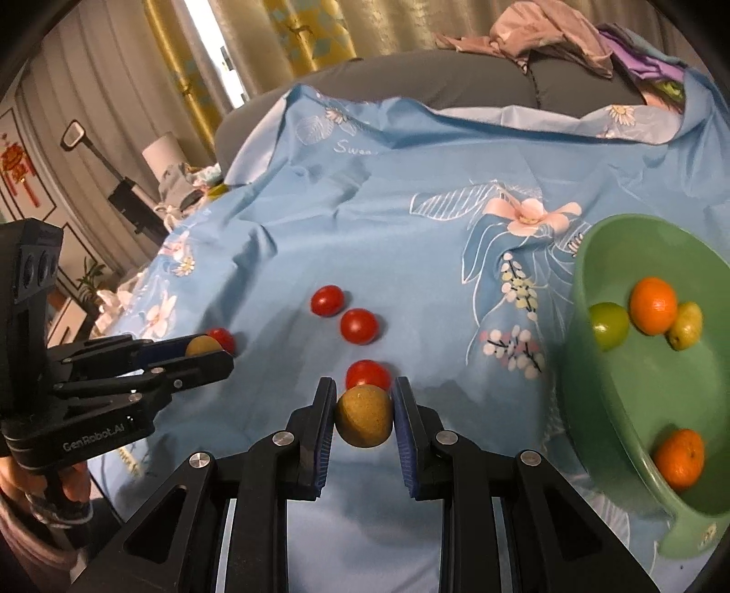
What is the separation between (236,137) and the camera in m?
0.540

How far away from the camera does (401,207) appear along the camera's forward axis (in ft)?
0.904

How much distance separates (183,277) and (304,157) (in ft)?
1.027

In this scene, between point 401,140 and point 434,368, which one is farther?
point 401,140

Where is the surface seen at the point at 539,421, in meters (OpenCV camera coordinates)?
(0.087, 0.053, 0.111)

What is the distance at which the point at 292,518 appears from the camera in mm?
132

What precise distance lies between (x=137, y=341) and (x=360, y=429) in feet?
0.504

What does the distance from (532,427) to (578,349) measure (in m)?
0.044

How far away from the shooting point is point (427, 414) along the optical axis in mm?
92

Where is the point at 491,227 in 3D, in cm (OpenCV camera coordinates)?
(10.6, -7.1, 20.9)

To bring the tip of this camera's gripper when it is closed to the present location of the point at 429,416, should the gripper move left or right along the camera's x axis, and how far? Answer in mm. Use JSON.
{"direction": "right", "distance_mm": 22}

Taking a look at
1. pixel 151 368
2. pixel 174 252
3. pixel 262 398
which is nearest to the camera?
pixel 151 368

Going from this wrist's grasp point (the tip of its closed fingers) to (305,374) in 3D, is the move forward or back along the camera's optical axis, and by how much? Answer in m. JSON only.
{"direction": "forward", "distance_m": 0.080}

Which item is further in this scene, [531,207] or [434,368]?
[531,207]

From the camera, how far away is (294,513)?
0.134 meters

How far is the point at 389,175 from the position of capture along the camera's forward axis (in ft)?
1.230

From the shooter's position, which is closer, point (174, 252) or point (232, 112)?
point (174, 252)

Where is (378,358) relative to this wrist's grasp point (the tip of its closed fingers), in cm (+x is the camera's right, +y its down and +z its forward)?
(0.9, -0.4, 7.2)

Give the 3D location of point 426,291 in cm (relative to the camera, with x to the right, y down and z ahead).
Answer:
(5.2, -1.8, 22.9)

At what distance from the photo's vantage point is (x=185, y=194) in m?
0.595

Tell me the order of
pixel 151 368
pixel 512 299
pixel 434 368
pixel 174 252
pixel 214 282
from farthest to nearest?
pixel 174 252 → pixel 214 282 → pixel 434 368 → pixel 512 299 → pixel 151 368

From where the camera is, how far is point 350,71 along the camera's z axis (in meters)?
0.418

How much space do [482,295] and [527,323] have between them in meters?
0.063

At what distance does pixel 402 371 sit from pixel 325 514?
107 millimetres

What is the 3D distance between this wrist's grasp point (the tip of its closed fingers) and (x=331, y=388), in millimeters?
23

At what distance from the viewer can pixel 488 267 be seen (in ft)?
0.676

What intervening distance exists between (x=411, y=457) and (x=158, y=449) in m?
0.217
